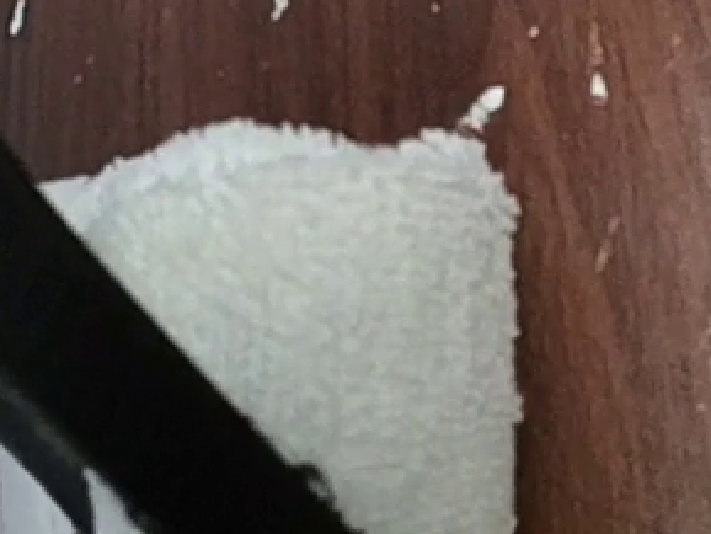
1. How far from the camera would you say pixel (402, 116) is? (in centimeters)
12.0
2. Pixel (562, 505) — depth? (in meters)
0.102
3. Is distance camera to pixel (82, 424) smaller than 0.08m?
Yes.
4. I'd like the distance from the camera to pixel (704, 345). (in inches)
3.9
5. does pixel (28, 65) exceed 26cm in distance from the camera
No.
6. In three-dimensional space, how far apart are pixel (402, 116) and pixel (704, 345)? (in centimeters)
5.4
